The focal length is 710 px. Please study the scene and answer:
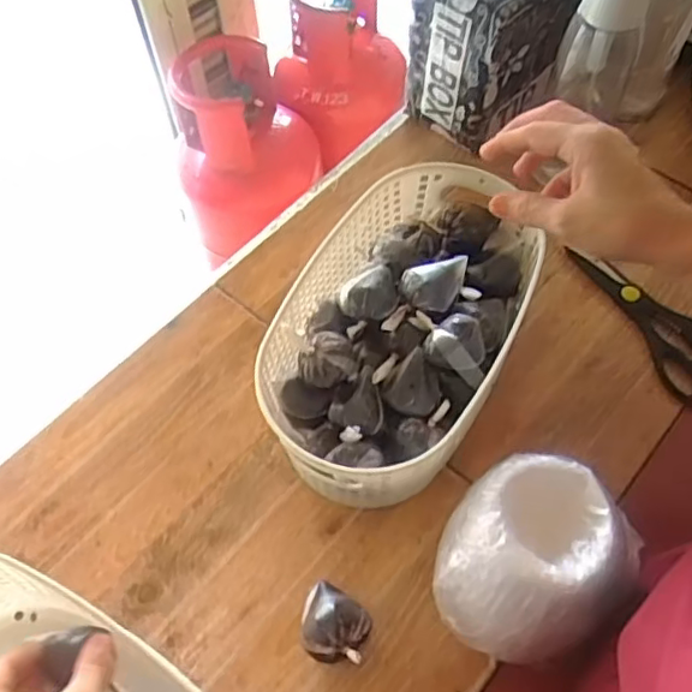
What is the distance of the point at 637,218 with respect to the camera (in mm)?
415

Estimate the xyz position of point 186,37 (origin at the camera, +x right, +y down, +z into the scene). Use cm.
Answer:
(-32.0, -61.8, 142.9)

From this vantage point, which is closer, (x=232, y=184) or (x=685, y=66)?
(x=685, y=66)

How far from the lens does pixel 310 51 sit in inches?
60.18

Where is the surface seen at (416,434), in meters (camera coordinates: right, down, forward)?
(0.051, 0.065, 0.517)

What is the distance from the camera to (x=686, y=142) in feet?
2.527

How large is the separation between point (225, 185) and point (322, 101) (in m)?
0.285

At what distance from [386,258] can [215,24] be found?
1.171 m

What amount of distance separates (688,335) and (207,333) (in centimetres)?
43.6

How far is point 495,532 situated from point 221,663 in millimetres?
220

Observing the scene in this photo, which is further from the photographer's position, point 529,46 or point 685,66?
point 685,66

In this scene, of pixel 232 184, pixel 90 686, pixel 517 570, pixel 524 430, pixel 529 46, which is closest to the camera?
pixel 90 686

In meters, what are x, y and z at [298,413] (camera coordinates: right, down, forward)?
(-0.037, 0.053, 0.548)

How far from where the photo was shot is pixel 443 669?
1.635ft

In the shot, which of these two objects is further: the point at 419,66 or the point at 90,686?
the point at 419,66

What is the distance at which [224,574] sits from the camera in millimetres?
536

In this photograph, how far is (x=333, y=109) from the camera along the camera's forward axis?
1.499m

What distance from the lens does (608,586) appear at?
1.421 feet

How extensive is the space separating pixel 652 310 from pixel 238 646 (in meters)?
0.461

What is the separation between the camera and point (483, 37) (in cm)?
63.6

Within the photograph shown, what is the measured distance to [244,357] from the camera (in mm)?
633

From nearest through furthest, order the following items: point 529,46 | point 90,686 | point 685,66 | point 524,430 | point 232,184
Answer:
point 90,686, point 524,430, point 529,46, point 685,66, point 232,184

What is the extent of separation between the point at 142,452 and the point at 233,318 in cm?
14.5
